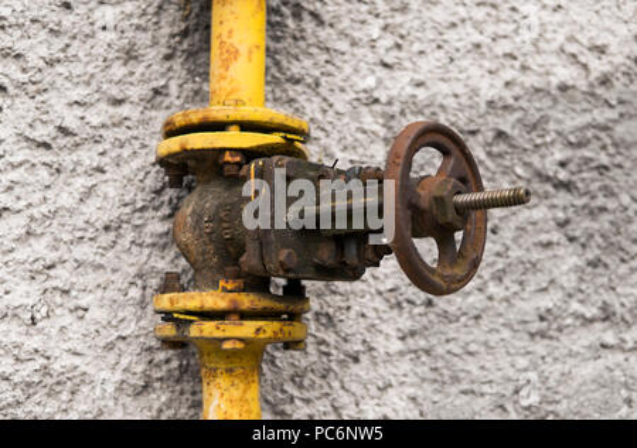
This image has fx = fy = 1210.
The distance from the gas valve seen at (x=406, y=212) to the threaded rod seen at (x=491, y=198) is 78 millimeters.
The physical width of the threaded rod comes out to 15 millimeters.
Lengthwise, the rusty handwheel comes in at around 160 millimeters.
